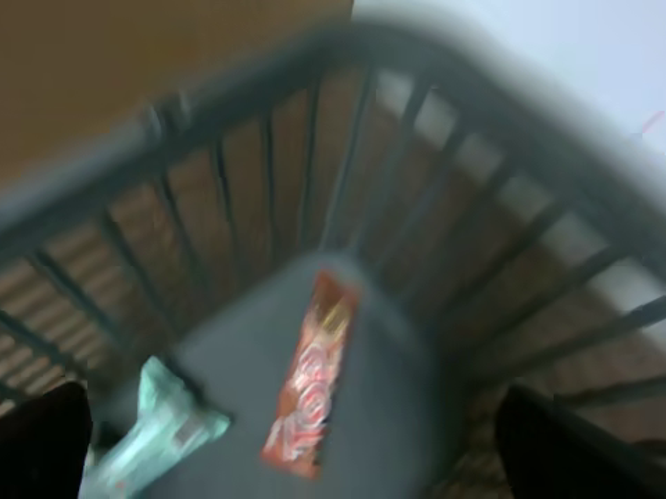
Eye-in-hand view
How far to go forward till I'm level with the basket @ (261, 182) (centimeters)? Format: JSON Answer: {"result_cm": 22.9}
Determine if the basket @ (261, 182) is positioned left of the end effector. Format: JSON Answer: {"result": true}
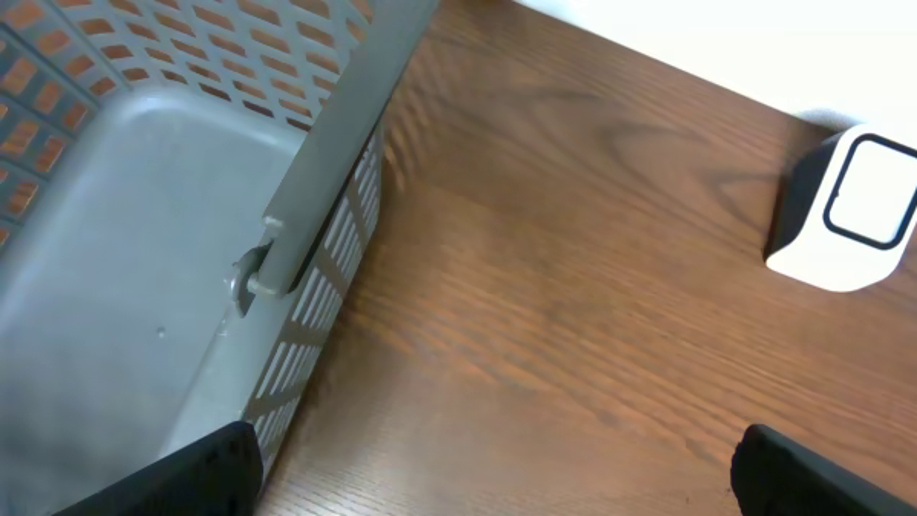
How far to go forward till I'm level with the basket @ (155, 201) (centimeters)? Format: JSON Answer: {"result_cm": 30.8}
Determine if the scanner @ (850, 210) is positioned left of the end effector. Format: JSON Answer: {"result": false}
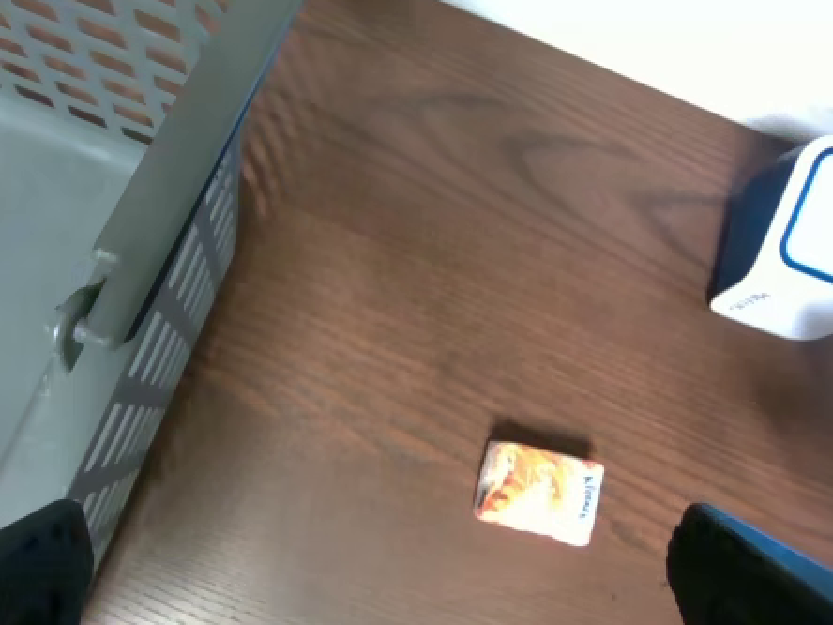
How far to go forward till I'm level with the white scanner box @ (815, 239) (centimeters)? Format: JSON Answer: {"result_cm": 31.8}
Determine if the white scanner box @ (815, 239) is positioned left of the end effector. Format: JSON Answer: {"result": false}
